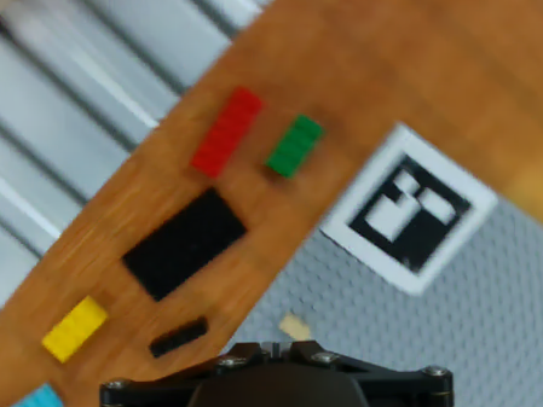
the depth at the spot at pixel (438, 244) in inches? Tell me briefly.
The spot at pixel (438, 244) has a depth from the camera of 11.6 in.
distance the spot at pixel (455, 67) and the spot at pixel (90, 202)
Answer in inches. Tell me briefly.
The distance from the spot at pixel (455, 67) to the spot at pixel (90, 202) is 8.2 in.
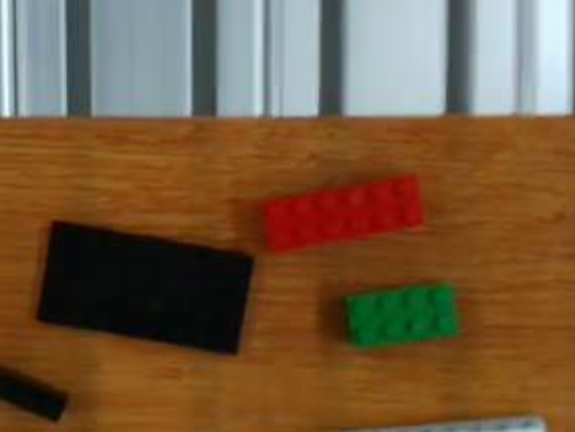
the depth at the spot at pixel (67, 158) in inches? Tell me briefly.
The spot at pixel (67, 158) has a depth from the camera of 11.0 in.
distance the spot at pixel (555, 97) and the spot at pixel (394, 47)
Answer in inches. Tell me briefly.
The distance from the spot at pixel (555, 97) to the spot at pixel (394, 47) is 2.1 in.
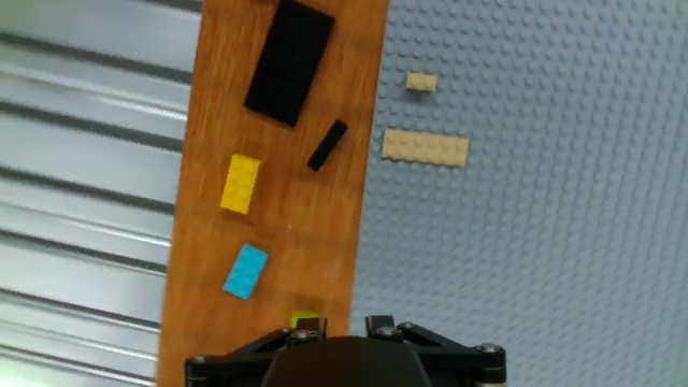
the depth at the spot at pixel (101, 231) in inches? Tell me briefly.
The spot at pixel (101, 231) has a depth from the camera of 12.1 in.
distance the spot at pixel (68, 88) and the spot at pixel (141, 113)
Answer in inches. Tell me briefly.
The distance from the spot at pixel (68, 88) to the spot at pixel (141, 113) is 1.8 in.
